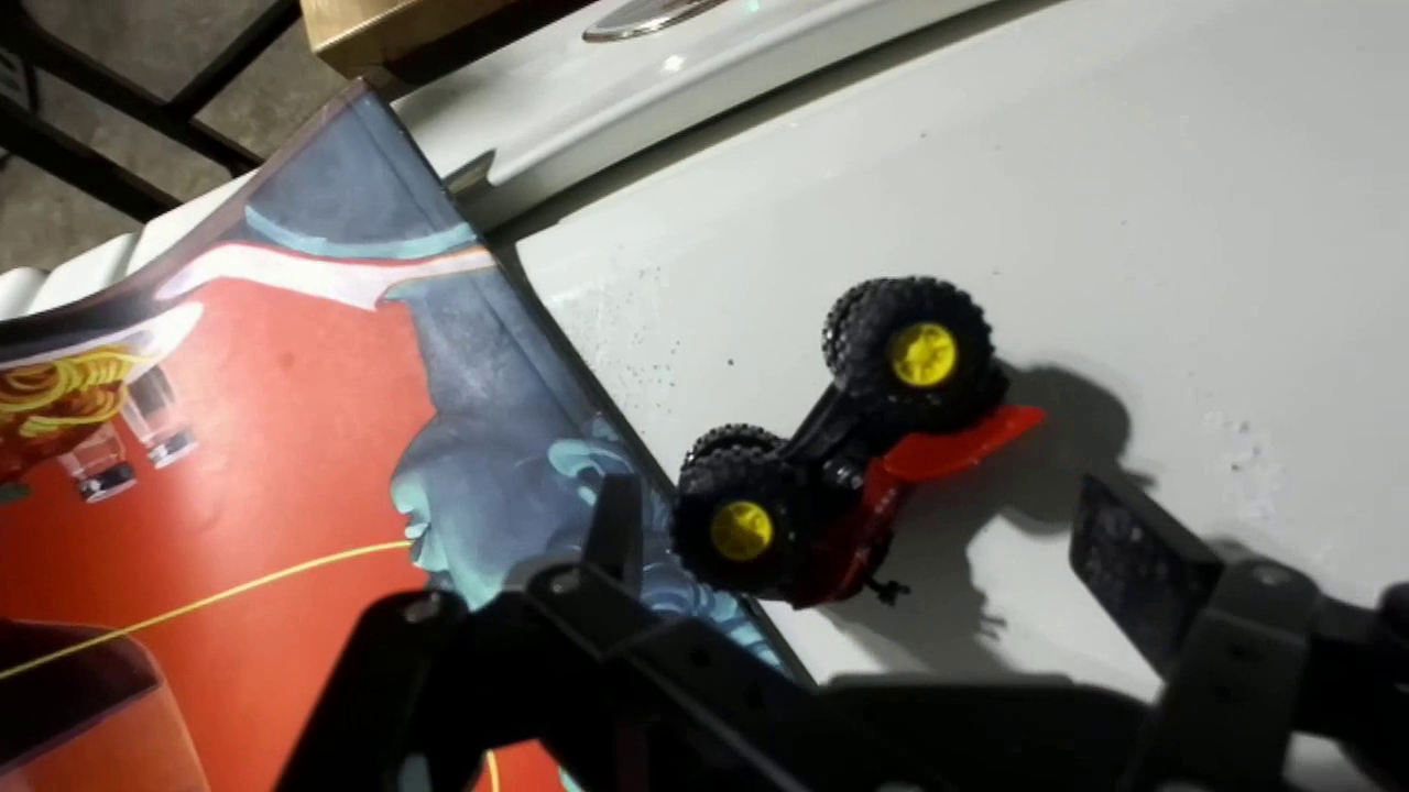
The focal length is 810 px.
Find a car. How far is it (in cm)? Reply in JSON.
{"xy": [847, 469], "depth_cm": 17.3}
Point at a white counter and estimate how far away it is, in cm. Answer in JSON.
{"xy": [1210, 253], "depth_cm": 20.0}
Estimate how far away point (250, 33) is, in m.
1.145
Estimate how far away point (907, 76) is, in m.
0.225
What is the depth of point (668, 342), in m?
0.231
